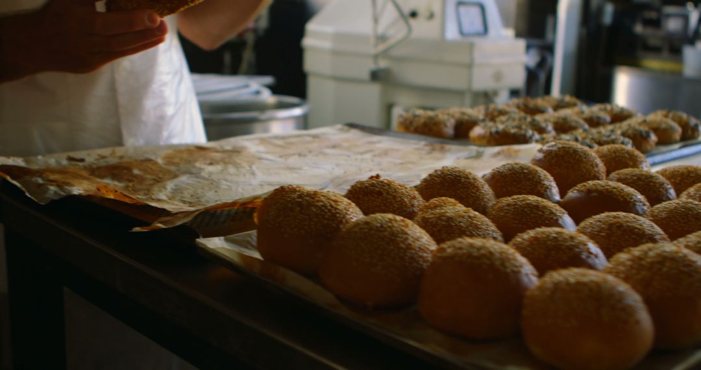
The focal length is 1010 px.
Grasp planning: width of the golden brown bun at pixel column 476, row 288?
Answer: 0.11 m
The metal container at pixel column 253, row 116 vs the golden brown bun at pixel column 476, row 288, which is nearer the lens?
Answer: the golden brown bun
